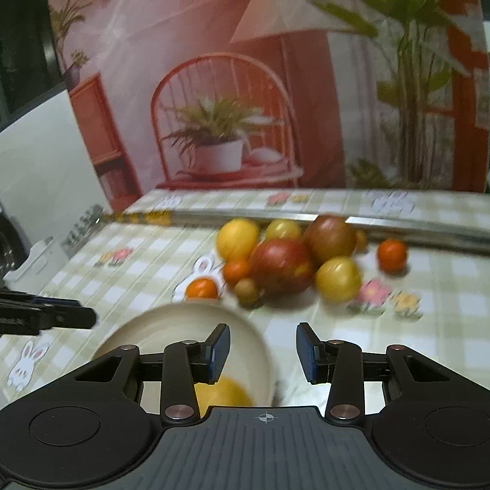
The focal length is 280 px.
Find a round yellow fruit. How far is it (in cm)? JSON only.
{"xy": [338, 278], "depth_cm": 29.4}
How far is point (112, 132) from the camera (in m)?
0.811
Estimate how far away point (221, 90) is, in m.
0.661
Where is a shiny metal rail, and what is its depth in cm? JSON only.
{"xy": [446, 229], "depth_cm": 32.9}
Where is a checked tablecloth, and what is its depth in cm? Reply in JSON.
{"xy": [483, 339], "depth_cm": 22.3}
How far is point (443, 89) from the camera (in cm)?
49.1
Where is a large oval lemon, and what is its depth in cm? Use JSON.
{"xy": [238, 238], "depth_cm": 38.2}
